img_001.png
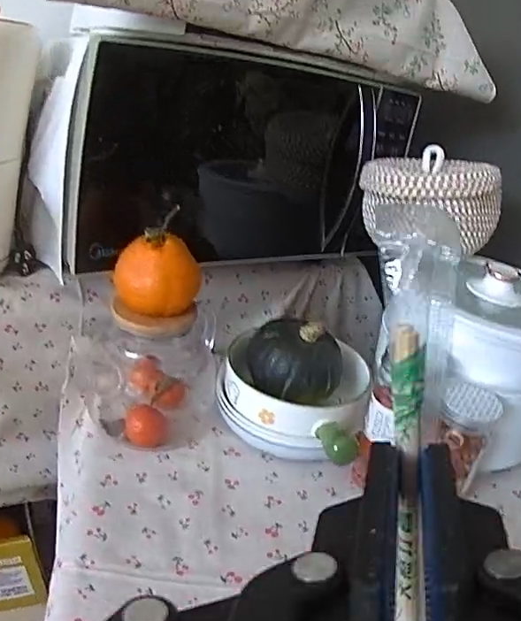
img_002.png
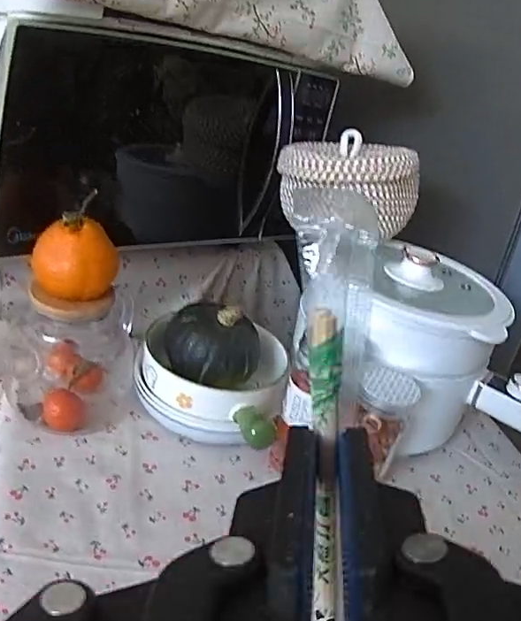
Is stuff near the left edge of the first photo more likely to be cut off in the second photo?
Yes.
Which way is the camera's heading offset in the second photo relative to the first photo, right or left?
Right.
